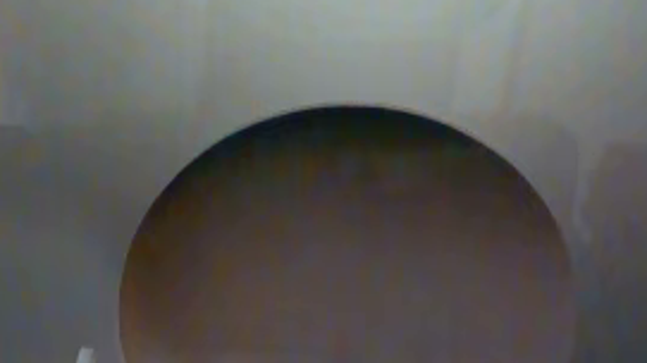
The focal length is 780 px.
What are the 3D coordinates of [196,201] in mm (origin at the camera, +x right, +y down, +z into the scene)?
(-13, 2, 79)

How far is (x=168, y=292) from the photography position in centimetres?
8.2

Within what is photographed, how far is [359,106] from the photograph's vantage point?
3.03 inches

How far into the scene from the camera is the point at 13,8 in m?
0.074

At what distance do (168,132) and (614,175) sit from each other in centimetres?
4.5

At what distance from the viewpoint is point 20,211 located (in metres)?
0.079

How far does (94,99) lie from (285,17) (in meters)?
0.020

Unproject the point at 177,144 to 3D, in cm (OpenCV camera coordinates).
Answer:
(-1.4, -0.3, 7.7)

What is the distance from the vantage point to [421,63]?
0.076 metres

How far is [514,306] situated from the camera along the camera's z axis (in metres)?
0.083

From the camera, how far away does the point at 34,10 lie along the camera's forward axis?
7.4 centimetres

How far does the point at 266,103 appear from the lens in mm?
77

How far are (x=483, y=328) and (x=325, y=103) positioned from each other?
30 mm

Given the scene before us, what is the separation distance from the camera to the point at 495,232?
0.081 metres

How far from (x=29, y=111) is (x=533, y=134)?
0.162 feet

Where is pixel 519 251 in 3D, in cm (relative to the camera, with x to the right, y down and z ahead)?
(2.1, 0.8, 8.2)
